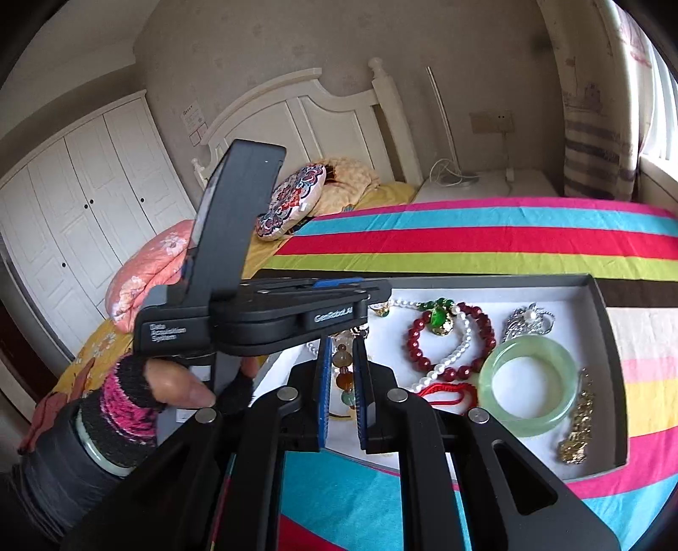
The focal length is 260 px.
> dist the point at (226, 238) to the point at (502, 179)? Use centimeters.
Roughly 98.5cm.
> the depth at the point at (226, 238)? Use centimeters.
Its depth is about 10.7cm.
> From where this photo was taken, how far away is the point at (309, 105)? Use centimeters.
100.9cm or so.
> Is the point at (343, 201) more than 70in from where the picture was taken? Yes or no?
No
